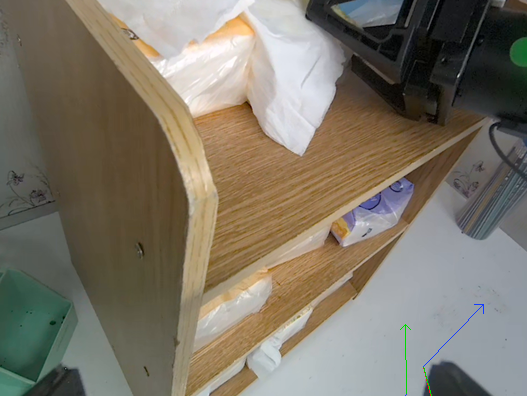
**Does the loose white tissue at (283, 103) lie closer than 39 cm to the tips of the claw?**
Yes

